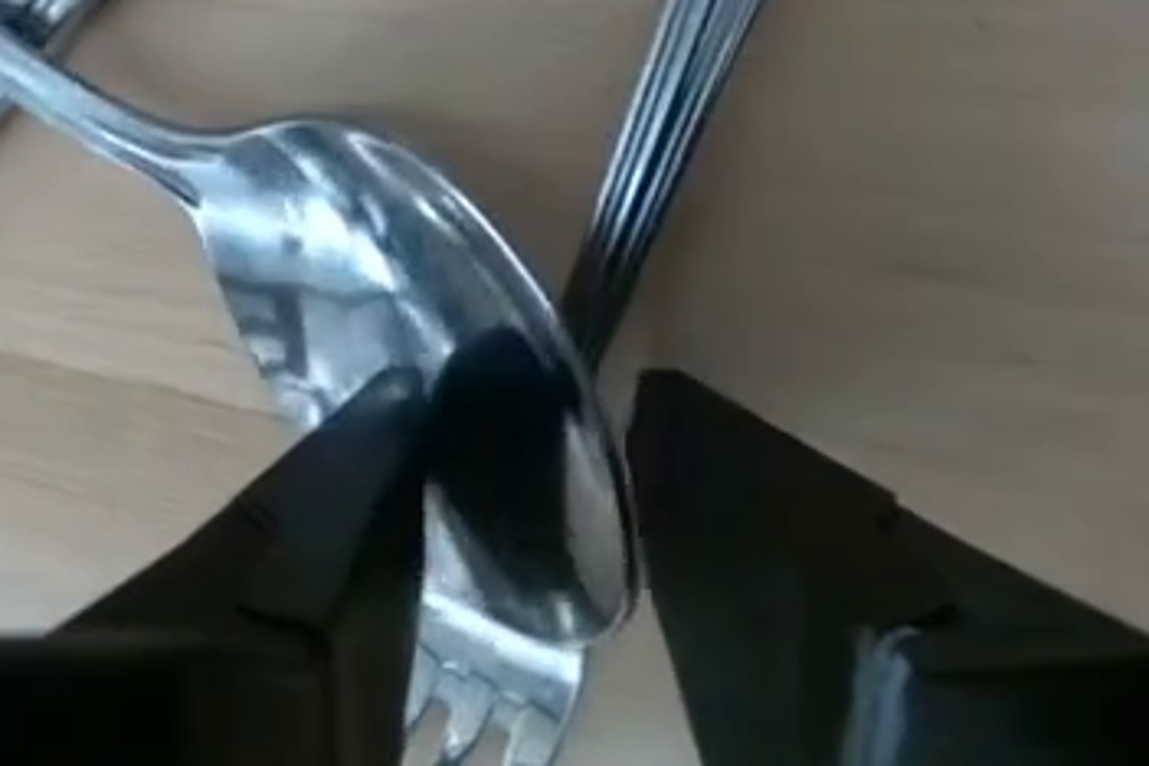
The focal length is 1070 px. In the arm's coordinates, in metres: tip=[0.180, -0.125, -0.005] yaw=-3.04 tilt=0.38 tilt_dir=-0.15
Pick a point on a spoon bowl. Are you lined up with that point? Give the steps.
Spoon bowl: pixel (391, 332)
Going straight down, the gripper lands at: (543, 416)
Gap right in the image ≈ -0.011 m
Gap up in the image ≈ 0.012 m
Image right, in the arm's axes = (cos(yaw), sin(yaw)) = (cos(-3.04), sin(-3.04)) = (-0.995, -0.101)
Image up, in the arm's axes = (-sin(yaw), cos(yaw)) = (0.101, -0.995)
Move = gap right × image right + gap up × image up = -0.011 × (-0.995, -0.101) + 0.012 × (0.101, -0.995) = (0.012, -0.011) m
Goal = tip + move = (0.180, -0.125) + (0.012, -0.011) = (0.192, -0.136) m
Distance to move = √(0.012² + (-0.011)²) = 0.016 m
Lined up (within 0.02 m)? 0.016 < 0.02, so yes
